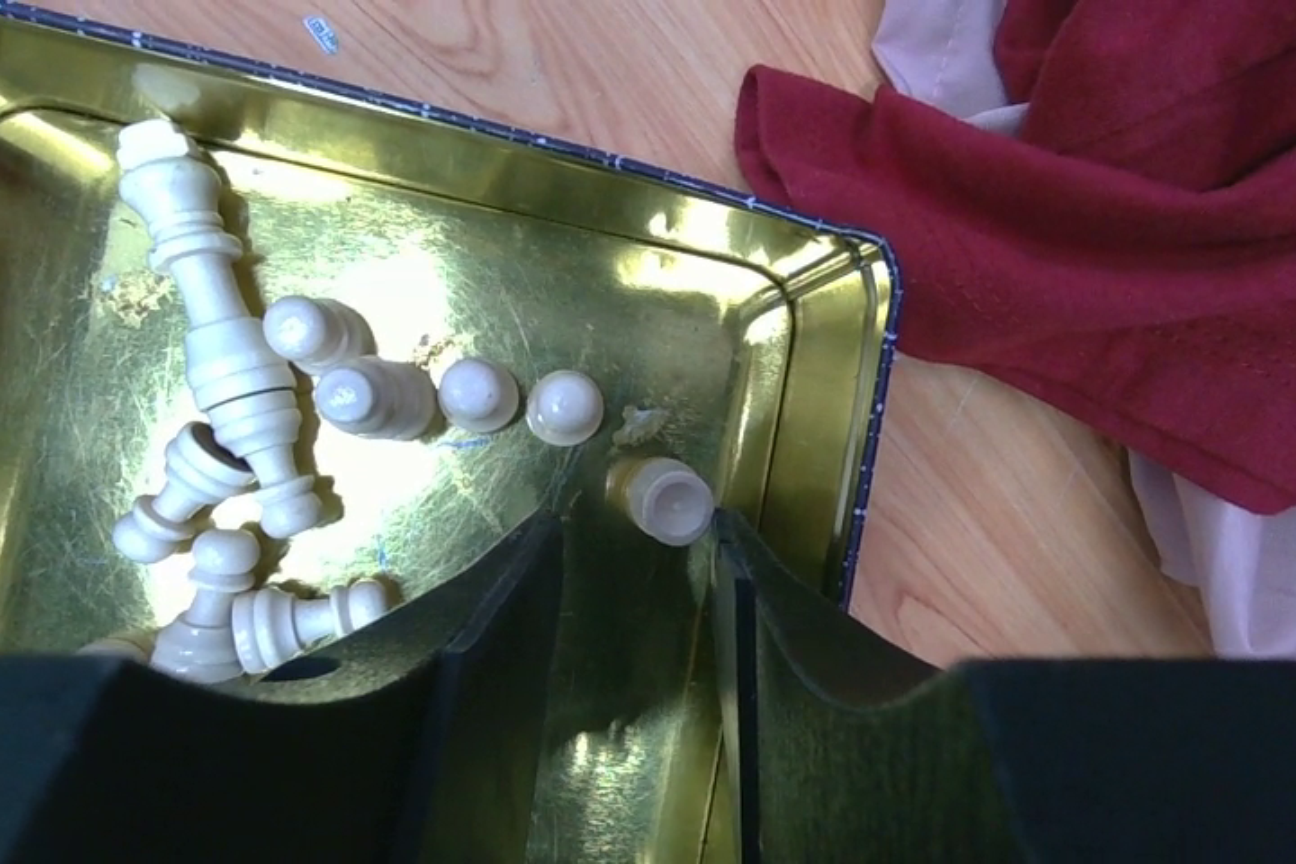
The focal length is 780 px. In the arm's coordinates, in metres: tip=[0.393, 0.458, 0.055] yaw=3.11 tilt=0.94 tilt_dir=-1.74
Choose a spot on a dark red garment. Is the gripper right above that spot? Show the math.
Dark red garment: at (1169, 256)
Spot straight below the gripper: (628, 526)
Gap right in the image ≈ 0.084 m
Gap up in the image ≈ 0.047 m
Image right, in the arm's axes = (cos(yaw), sin(yaw)) = (cos(3.11), sin(3.11)) = (-1.000, 0.032)
Image up, in the arm's axes = (-sin(yaw), cos(yaw)) = (-0.032, -1.000)
Move = gap right · image right + gap up · image up = 0.084 · (-1.000, 0.032) + 0.047 · (-0.032, -1.000) = (-0.086, -0.044) m
Target = tip + move = (0.393, 0.458) + (-0.086, -0.044) = (0.307, 0.414) m
Distance to move = √((-0.086)² + (-0.044)²) = 0.097 m
Lined up (within 0.02 m)? 0.097 ≥ 0.02, so no
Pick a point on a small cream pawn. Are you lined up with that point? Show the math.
Small cream pawn: at (283, 621)
Spot straight below the gripper: (628, 526)
Gap right in the image ≈ -0.066 m
Gap up in the image ≈ -0.018 m
Image right, in the arm's axes = (cos(yaw), sin(yaw)) = (cos(3.11), sin(3.11)) = (-1.000, 0.032)
Image up, in the arm's axes = (-sin(yaw), cos(yaw)) = (-0.032, -1.000)
Move = gap right · image right + gap up · image up = -0.066 · (-1.000, 0.032) + (-0.018) · (-0.032, -1.000) = (0.067, 0.016) m
Target = tip + move = (0.393, 0.458) + (0.067, 0.016) = (0.460, 0.474) m
Distance to move = √(0.067² + 0.016²) = 0.069 m
Lined up (within 0.02 m)? 0.069 ≥ 0.02, so no
